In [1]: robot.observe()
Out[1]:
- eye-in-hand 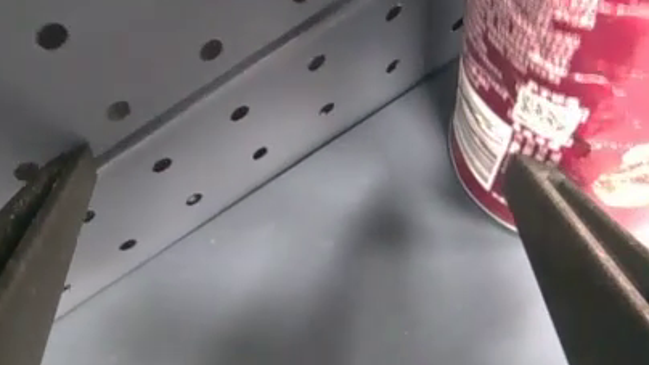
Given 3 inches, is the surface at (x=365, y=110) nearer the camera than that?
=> No.
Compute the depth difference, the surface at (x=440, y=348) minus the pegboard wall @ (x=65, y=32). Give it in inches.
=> 2.1 inches.
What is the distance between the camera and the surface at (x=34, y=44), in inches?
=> 3.6 inches.
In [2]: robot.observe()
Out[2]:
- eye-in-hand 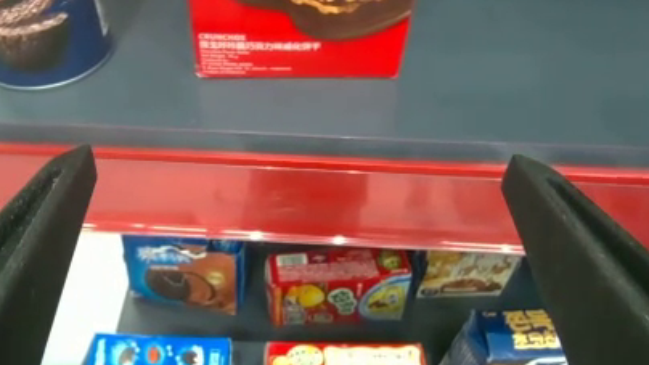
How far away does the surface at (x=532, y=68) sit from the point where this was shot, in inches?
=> 10.6 inches.
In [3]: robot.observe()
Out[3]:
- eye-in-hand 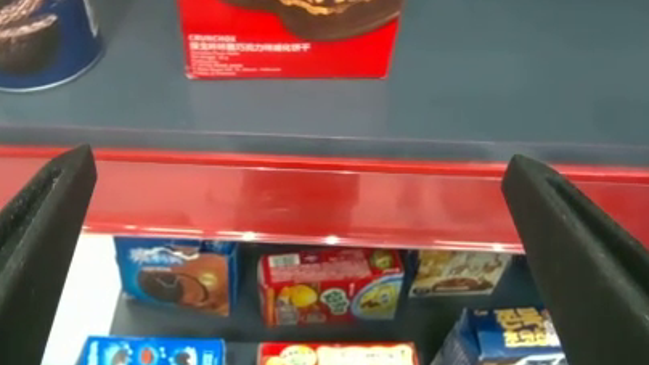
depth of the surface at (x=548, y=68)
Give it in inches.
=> 10.7 inches.
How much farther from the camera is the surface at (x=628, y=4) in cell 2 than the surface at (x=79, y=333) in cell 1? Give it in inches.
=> 6.4 inches.
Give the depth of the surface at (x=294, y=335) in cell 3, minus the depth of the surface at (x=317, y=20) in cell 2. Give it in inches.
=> 13.6 inches.
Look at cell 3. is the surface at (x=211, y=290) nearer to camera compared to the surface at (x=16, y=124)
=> No.
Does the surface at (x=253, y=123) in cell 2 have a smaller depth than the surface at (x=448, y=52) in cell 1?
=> No.
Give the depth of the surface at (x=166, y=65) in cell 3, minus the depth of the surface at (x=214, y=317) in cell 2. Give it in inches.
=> -13.1 inches.
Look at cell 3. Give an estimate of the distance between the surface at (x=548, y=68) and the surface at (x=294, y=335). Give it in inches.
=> 15.9 inches.
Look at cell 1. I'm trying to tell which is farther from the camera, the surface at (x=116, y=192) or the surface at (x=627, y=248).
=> The surface at (x=116, y=192).
